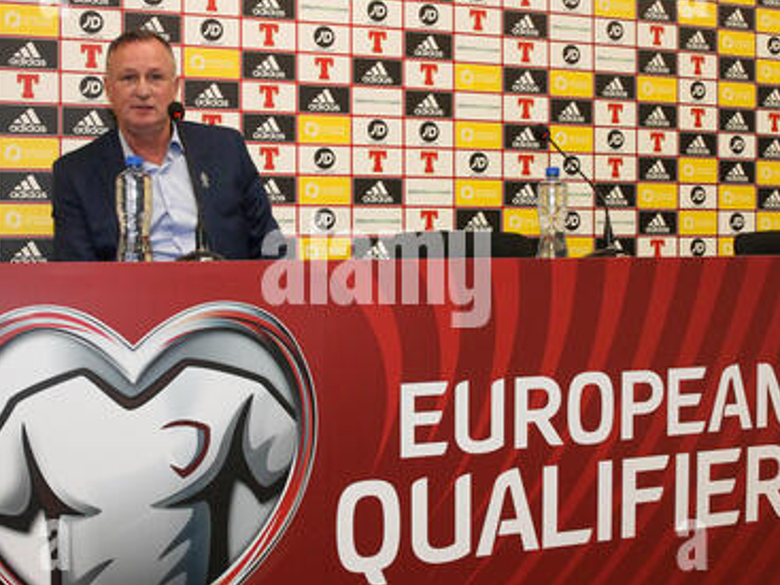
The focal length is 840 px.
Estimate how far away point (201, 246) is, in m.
1.768
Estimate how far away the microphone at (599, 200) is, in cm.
211.7
